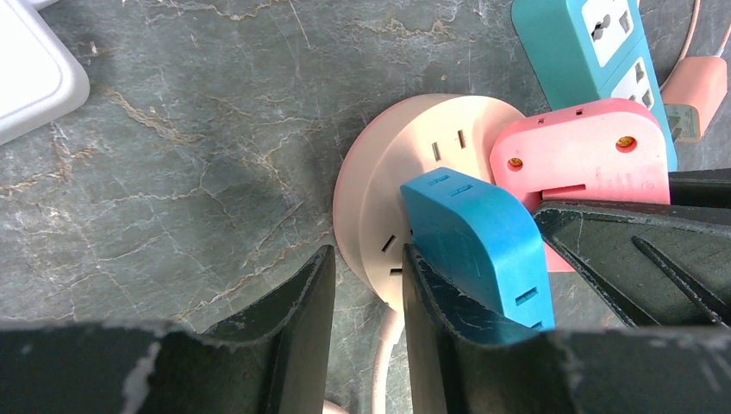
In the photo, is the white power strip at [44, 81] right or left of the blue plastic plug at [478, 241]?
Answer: left
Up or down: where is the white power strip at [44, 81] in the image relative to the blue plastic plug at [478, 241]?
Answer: up
